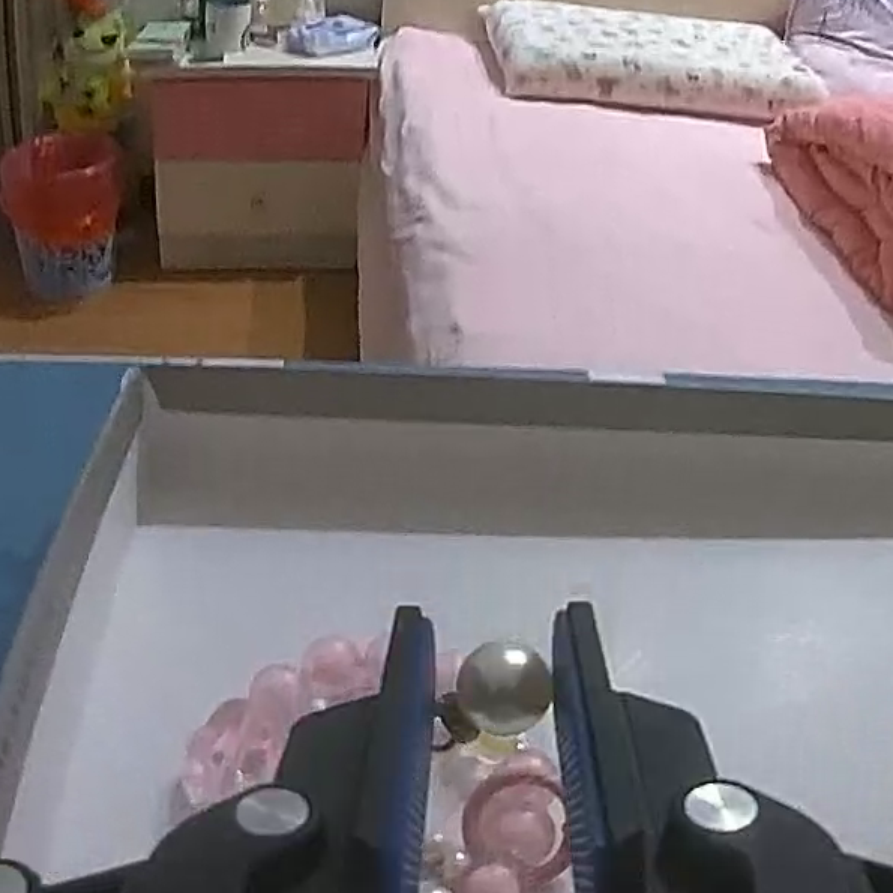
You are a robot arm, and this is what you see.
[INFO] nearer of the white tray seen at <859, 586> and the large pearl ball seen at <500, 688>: The large pearl ball.
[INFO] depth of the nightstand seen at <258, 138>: 1716 mm.
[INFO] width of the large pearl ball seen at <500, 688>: 13 mm.
